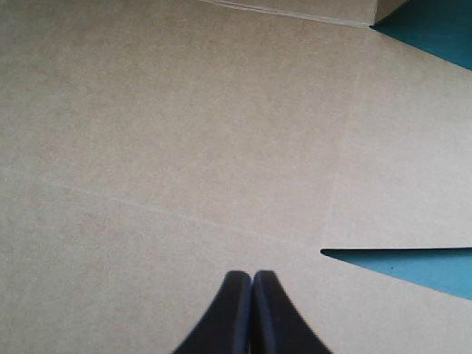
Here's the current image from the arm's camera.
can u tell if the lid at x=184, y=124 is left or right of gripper Left.
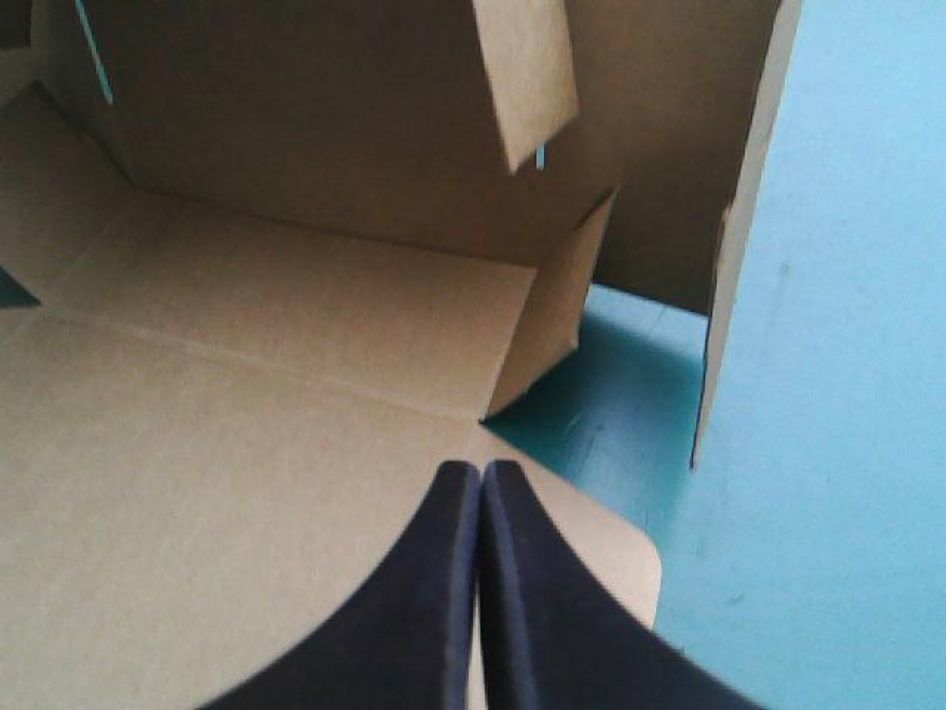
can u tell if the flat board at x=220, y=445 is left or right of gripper Left.
